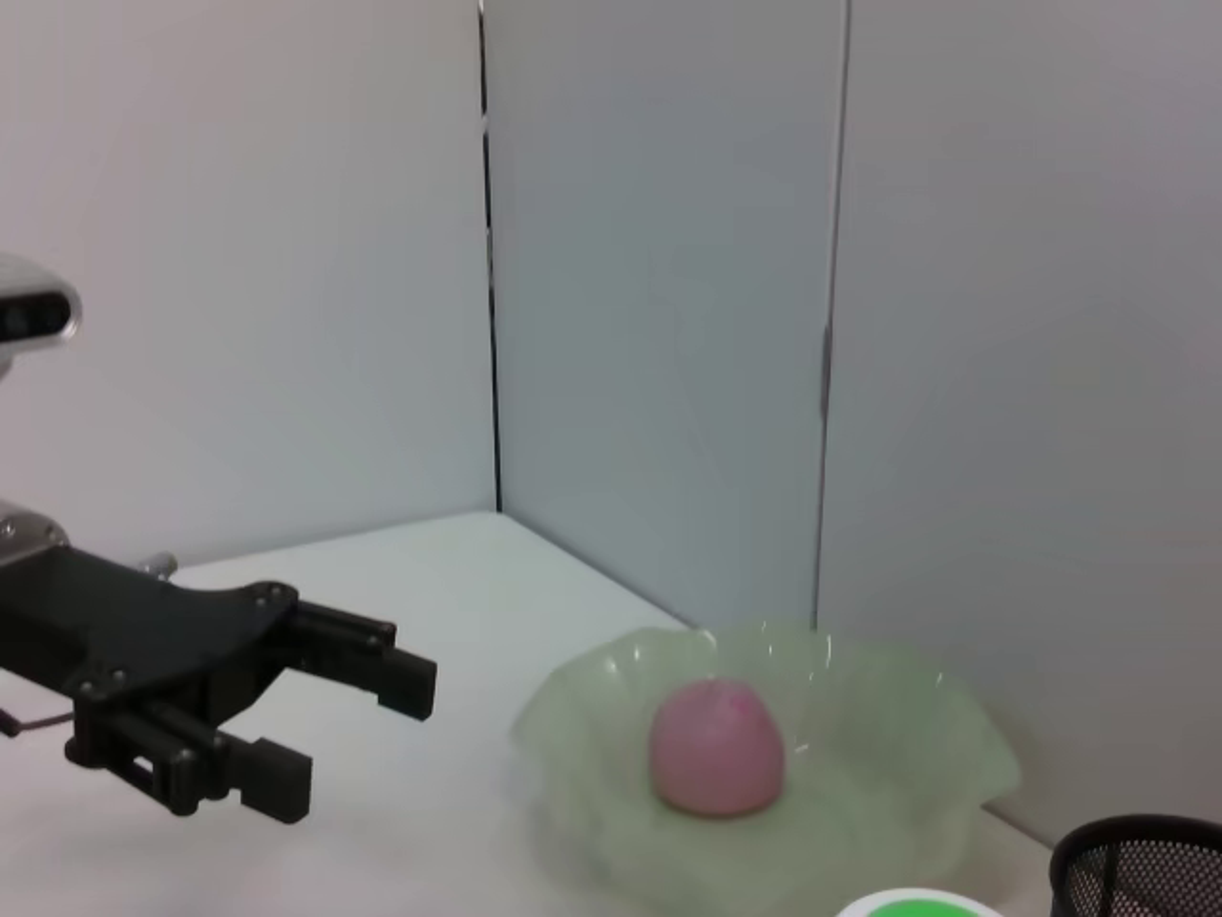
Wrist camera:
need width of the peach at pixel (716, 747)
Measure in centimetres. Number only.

6.4

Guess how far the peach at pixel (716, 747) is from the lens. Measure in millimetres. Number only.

529

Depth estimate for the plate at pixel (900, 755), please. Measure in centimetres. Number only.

54.8

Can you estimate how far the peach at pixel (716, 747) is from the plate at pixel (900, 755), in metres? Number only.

0.090

